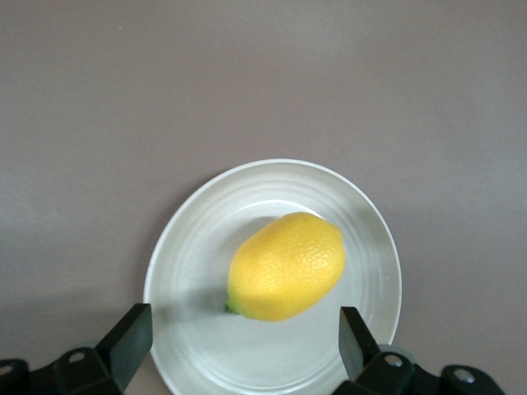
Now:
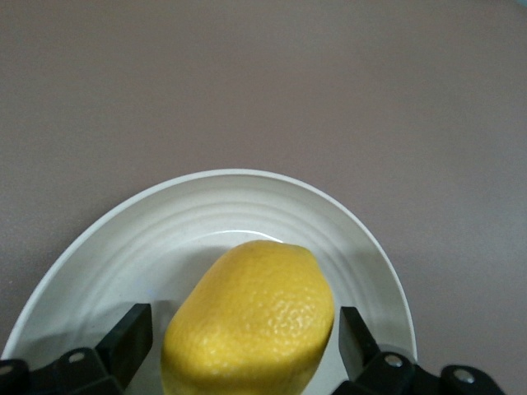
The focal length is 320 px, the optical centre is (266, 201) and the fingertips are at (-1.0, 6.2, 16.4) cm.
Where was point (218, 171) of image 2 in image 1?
[258, 162]
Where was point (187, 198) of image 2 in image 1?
[237, 181]
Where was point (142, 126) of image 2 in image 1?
[199, 129]
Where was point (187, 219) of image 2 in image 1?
[237, 195]
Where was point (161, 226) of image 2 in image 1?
[221, 201]
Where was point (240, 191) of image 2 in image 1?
[273, 173]
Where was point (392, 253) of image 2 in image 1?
[388, 210]
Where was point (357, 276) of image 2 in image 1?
[359, 228]
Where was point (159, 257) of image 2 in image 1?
[221, 221]
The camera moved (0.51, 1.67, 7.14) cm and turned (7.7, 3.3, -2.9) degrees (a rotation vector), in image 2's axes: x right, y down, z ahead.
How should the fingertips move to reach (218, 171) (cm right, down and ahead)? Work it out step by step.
In image 1: (258, 162)
Lens distortion: small
Corrected for the turn = (258, 162) rotated by (-7.7, -3.3, 2.9) degrees = (241, 204)
Parallax in y = 204 - 171 = 33 px
Pixels from centre = 204 - 201 = 3 px
Depth = (focal length * move down - pixels from centre * move ahead) / parallax = (320 * 1.67 - 3 * 7.14) / 33 = (534.4 - 21.42) / 33 = 512.98 / 33 = 15.5 cm
Right of the camera = (x - centre x) * depth / focal length = (218 - 266) * 15.5 / 320 = -2.3 cm
Down from the camera = (y - centre y) * depth / focal length = (171 - 201) * 15.5 / 320 = -1.5 cm
From the fingertips = (right, down, depth) - fingertips = (-2.3, -1.5, 15.5) - (-1.0, 6.2, 16.4) = (-1.3, -7.7, -0.9) cm
Between the fingers? no
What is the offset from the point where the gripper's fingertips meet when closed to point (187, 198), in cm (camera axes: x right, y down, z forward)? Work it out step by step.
In image 1: (237, 181)
Lens distortion: small
Corrected for the turn = (237, 181) rotated by (-7.7, -3.3, 2.9) degrees = (218, 222)
Parallax in x = 218 - 187 = 31 px
Pixels from centre = 218 - 266 = -48 px
Depth = (focal length * move right - pixels from centre * move ahead) / parallax = (320 * 0.51 - (-48) * 7.14) / 31 = (163.2 - (-342.72)) / 31 = 505.92 / 31 = 16.3 cm
Right of the camera = (x - centre x) * depth / focal length = (187 - 266) * 16.3 / 320 = -4.0 cm
Down from the camera = (y - centre y) * depth / focal length = (198 - 201) * 16.3 / 320 = -0.2 cm
From the fingertips = (right, down, depth) - fingertips = (-4.0, -0.2, 16.3) - (-1.0, 6.2, 16.4) = (-3.0, -6.4, -0.1) cm
Between the fingers? no
